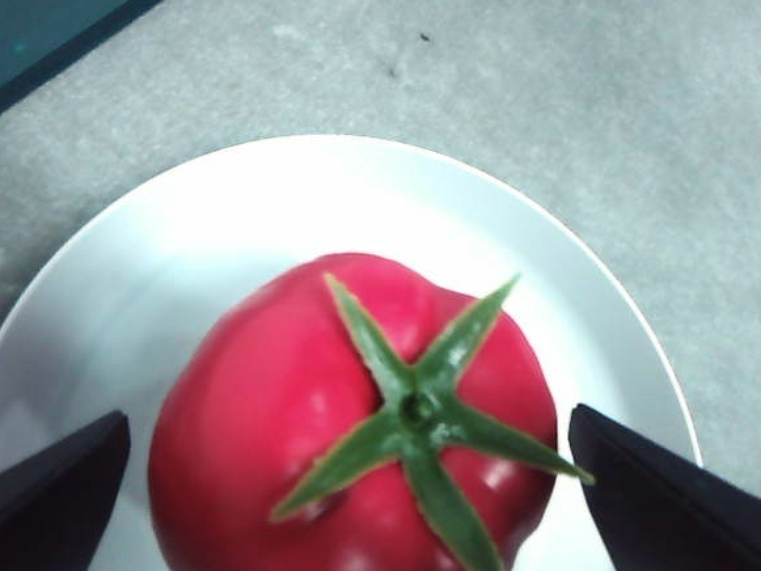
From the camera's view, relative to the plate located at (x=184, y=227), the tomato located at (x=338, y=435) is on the right.
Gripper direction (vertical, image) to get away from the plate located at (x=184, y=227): down.
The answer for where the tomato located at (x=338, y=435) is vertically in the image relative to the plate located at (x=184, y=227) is down.
